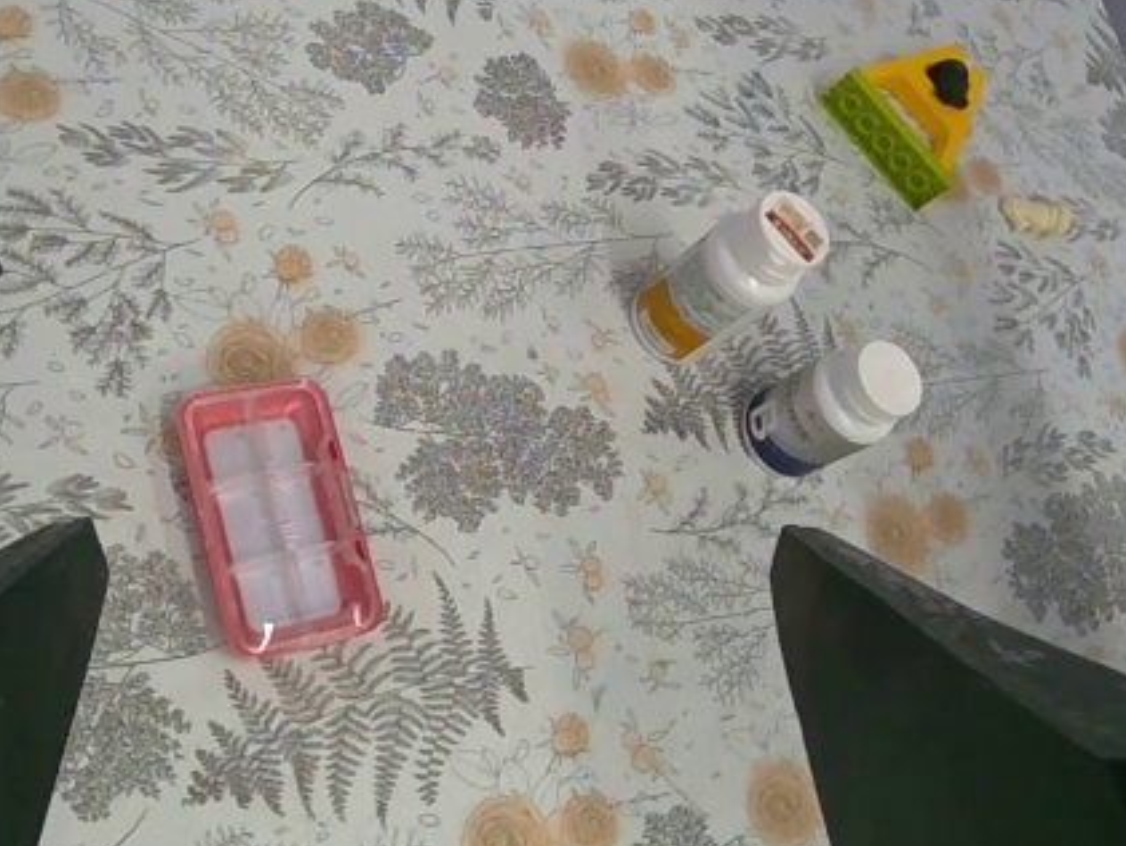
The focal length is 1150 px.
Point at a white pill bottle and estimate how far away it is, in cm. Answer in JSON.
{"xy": [822, 410], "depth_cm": 56.0}
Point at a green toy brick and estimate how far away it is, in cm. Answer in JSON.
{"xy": [886, 137], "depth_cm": 72.2}
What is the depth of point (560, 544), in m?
0.550
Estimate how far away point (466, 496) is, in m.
0.540
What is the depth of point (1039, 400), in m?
0.717
